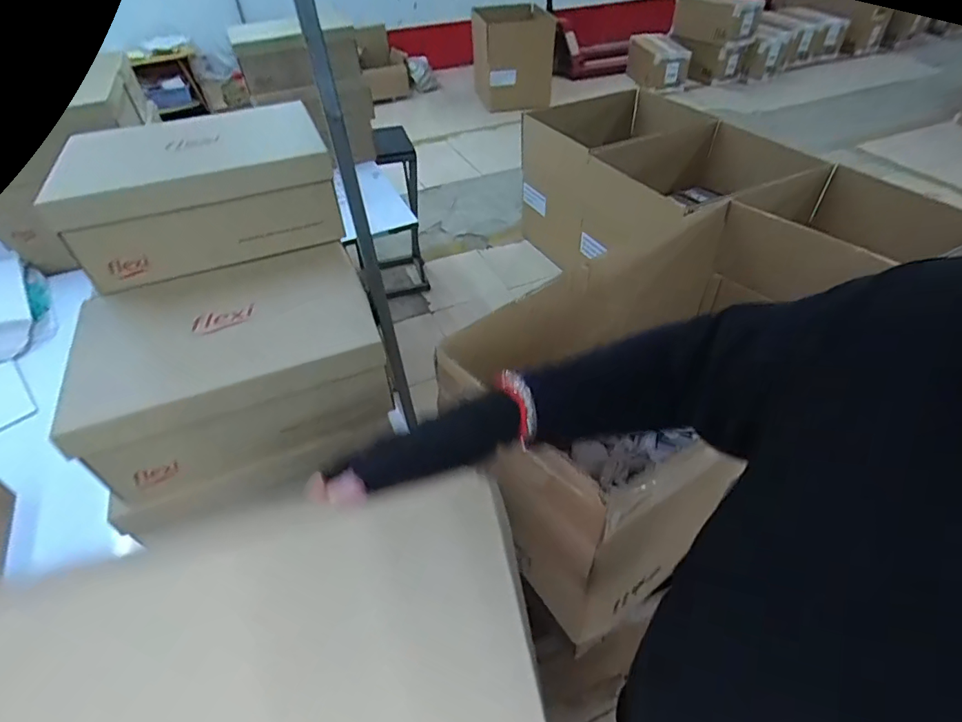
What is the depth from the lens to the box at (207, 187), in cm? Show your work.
Opposite edges: (39, 218), (329, 151)
Physical span across the view ≈ 43.2 cm
Span in the image = √((329 − 39)² + (218 − 151)²) = 298 px
Focal length ≈ 500 px
Depth = focal length × physical span ÷ span in the image = 500 × 43.2 ÷ 298 = 72.5 cm
